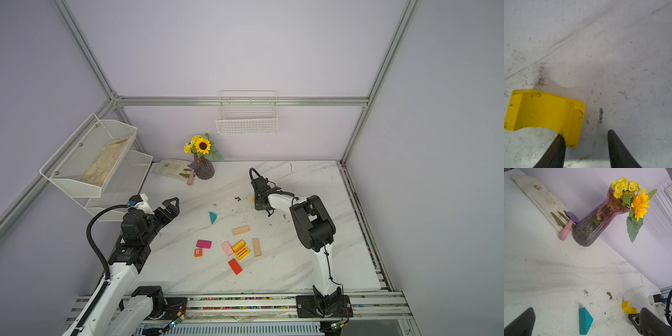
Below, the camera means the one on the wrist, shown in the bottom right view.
Input: Measure how far the teal triangle at (584,321) is from the gripper's fingertips. Report lengths in mm. No need to be exact.
Output: around 214 millimetres
